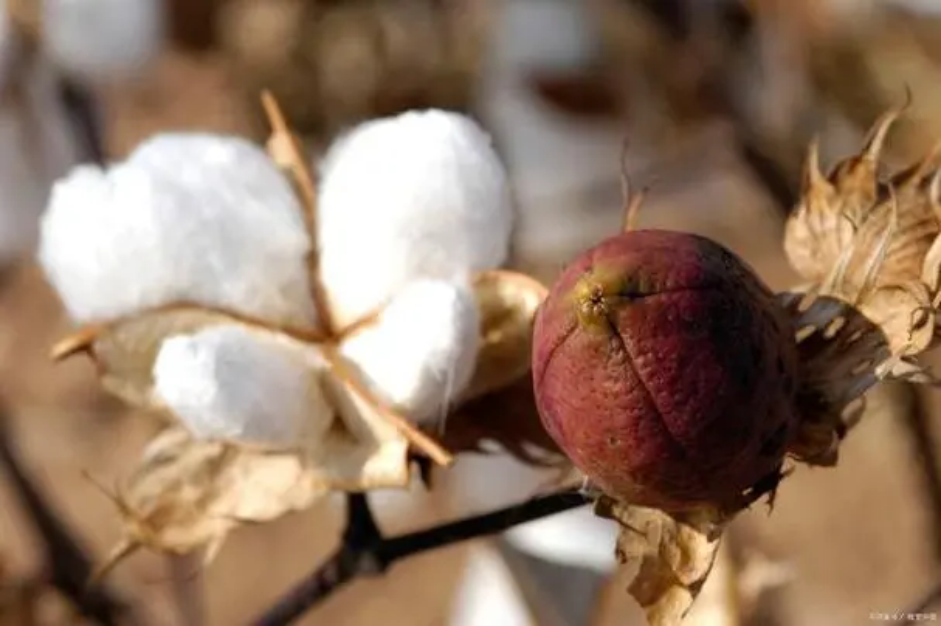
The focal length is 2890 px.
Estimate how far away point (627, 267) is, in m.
0.362
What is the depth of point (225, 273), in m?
0.420
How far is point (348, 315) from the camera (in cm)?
42.2
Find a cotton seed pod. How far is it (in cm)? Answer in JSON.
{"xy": [667, 371], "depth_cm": 36.0}
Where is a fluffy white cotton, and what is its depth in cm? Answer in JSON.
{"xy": [179, 234], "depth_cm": 41.5}
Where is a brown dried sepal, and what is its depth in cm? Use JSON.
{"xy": [244, 485], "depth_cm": 41.9}
